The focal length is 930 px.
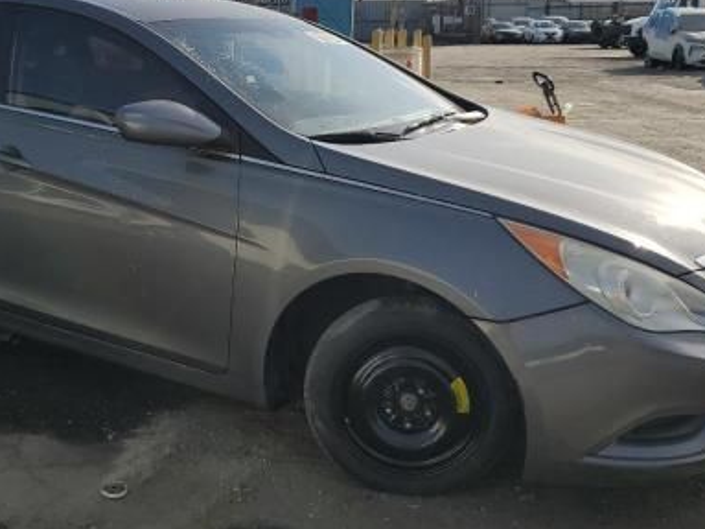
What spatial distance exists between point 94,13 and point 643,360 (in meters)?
2.34

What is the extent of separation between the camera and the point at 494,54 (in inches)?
1510

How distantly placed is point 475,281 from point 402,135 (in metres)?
0.84

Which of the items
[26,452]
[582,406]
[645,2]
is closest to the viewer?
[582,406]

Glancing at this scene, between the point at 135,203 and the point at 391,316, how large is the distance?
39.6 inches

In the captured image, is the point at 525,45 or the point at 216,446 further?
the point at 525,45

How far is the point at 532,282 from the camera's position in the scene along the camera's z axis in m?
2.76

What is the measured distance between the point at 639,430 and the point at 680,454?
13cm

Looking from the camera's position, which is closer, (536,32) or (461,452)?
(461,452)

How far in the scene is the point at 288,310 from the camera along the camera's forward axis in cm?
307

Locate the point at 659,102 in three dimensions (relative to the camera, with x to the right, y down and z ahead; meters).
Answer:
(5.29, -2.82, 16.54)

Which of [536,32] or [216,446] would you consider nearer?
[216,446]

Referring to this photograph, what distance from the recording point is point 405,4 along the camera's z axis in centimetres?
6951

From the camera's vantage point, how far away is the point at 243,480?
3171mm

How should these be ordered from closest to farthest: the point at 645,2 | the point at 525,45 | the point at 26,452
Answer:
the point at 26,452, the point at 525,45, the point at 645,2

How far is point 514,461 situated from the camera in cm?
328

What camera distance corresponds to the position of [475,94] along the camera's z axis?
18170 millimetres

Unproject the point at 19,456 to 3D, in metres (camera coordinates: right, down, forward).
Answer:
(-1.19, 0.68, 3.23)

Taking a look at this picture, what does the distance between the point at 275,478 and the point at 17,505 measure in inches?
33.6

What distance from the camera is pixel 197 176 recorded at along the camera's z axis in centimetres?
313

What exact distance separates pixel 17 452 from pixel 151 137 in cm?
124

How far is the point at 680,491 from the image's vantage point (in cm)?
325

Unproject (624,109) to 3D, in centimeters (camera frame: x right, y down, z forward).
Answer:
(434, -249, 1525)
